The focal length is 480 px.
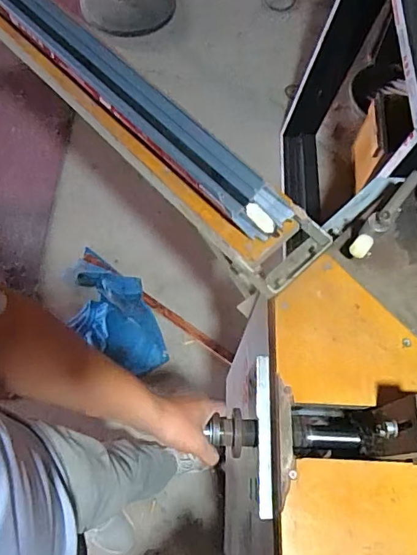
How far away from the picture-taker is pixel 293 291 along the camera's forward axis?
0.651 metres

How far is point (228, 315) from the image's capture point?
152.4 cm

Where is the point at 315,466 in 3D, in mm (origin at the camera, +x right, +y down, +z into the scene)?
(125, 221, 562)

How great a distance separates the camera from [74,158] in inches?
73.50

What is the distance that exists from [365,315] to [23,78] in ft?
6.276

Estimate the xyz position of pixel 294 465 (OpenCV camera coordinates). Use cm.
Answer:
(10.0, 21.9, 55.9)

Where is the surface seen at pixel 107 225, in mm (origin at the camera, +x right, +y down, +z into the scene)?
(-376, -196, 1760)

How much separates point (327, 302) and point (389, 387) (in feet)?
0.426

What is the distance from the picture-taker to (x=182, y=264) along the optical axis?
1.664m

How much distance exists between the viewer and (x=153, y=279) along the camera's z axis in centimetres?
164.3

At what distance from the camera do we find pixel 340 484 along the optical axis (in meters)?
0.557

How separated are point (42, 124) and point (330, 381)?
169.6cm

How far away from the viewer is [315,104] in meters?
1.700

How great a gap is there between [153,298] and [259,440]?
1.001 m

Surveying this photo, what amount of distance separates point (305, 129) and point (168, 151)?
1.290 meters

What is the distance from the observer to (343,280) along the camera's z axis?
0.665m

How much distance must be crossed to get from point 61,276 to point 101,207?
346 mm

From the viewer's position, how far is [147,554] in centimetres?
131.4

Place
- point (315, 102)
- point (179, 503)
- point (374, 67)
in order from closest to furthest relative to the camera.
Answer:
1. point (179, 503)
2. point (315, 102)
3. point (374, 67)

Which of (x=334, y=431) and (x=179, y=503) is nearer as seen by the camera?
(x=334, y=431)

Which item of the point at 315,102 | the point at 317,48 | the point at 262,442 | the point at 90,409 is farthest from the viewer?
the point at 315,102

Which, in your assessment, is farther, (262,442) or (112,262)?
(112,262)
